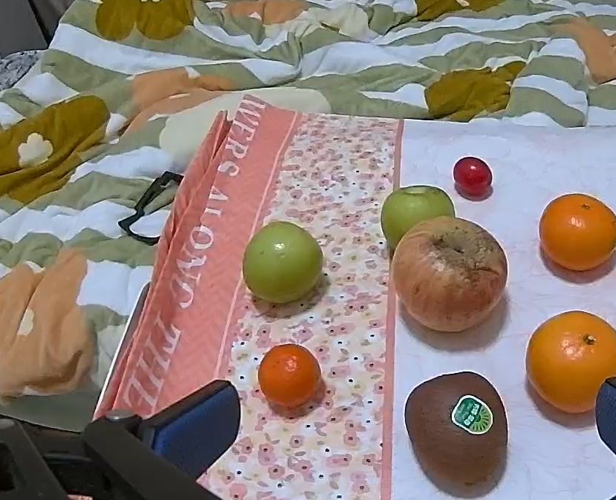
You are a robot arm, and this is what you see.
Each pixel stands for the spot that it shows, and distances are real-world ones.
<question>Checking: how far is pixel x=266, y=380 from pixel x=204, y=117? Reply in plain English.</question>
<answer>Roughly 66.2 cm.</answer>
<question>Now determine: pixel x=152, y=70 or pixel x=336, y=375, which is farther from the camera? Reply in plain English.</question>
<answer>It would be pixel x=152, y=70.</answer>
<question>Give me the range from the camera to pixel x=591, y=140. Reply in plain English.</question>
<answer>About 46.5 cm from the camera.</answer>
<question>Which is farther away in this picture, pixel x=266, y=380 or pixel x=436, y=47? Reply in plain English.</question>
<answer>Pixel x=436, y=47 is further away.</answer>
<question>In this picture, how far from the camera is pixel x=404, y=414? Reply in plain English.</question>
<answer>28.6 cm, roughly.</answer>
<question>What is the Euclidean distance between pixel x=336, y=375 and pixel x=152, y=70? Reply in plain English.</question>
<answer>I get 86.4 cm.</answer>
